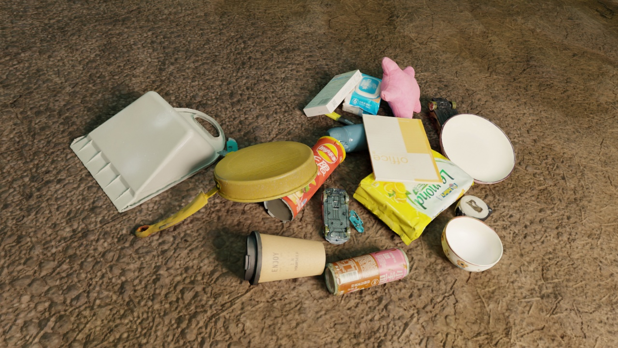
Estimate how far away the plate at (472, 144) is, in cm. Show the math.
Opposite edges: (446, 120), (509, 174)
True size across the view ~ 19.9 cm
Apparent size = sqrt((509 - 446)**2 + (174 - 120)**2) = 83 px
Focal length ~ 440 px
Distance from the camera = focal length * true size / apparent size = 440 * 19.9 / 83 = 105.5 cm
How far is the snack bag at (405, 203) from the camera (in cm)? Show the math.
Opposite edges: (380, 219), (445, 157)
True size across the view ~ 19.1 cm
Apparent size = sqrt((445 - 380)**2 + (219 - 157)**2) = 90 px
Distance from the camera = focal length * true size / apparent size = 440 * 19.1 / 90 = 93.4 cm
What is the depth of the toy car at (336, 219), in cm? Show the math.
Opposite edges: (335, 188), (337, 244)
True size across the view ~ 11.2 cm
Apparent size = sqrt((337 - 335)**2 + (244 - 188)**2) = 56 px
Distance from the camera = focal length * true size / apparent size = 440 * 11.2 / 56 = 88.0 cm
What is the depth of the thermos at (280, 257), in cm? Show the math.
Opposite edges: (244, 256), (324, 266)
True size across the view ~ 14.0 cm
Apparent size = sqrt((324 - 244)**2 + (266 - 256)**2) = 81 px
Distance from the camera = focal length * true size / apparent size = 440 * 14.0 / 81 = 76.0 cm
